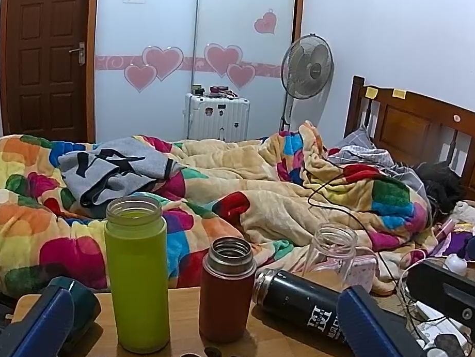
Input: Determine whether the green bottle is narrower than 1.1 inches.
(1) Yes
(2) No
Output: (2)
Input: Estimate depth: the green bottle.
(1) 16.6 inches
(2) 35.8 inches
(3) 24.3 inches
(4) 11.3 inches
Output: (4)
